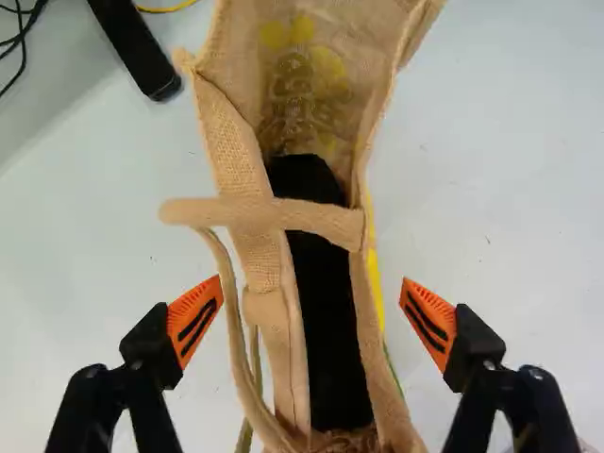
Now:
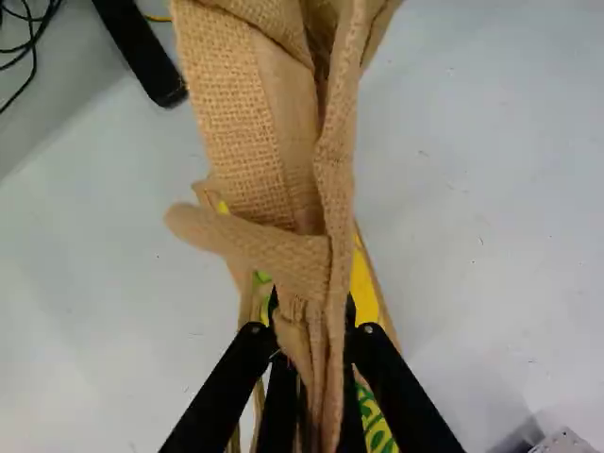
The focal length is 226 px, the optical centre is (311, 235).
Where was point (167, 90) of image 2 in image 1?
[160, 83]
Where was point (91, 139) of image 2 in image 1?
[81, 135]
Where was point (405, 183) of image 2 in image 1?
[408, 181]
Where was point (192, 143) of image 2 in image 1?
[186, 140]
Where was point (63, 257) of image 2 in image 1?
[54, 258]
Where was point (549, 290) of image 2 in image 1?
[557, 291]
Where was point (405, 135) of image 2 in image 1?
[408, 131]
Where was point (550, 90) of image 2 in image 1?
[559, 84]
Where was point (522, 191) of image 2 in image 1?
[530, 189]
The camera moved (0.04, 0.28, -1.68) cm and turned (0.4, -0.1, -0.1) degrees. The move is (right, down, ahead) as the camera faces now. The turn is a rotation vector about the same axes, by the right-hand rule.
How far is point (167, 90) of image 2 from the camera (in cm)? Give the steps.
Match in image 1: (160, 83)
Lens distortion: small
Without the rotation = (160, 83) rotated by (-0.4, 0.1, 0.1) degrees = (162, 85)
Disparity in x = 162 - 167 = -5 px, too small to triangulate
Depth by eye ≈ 40.3 cm
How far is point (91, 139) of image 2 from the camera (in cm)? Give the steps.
Match in image 1: (81, 135)
Lens distortion: too large to triangulate
Depth by eye ≈ 43.8 cm
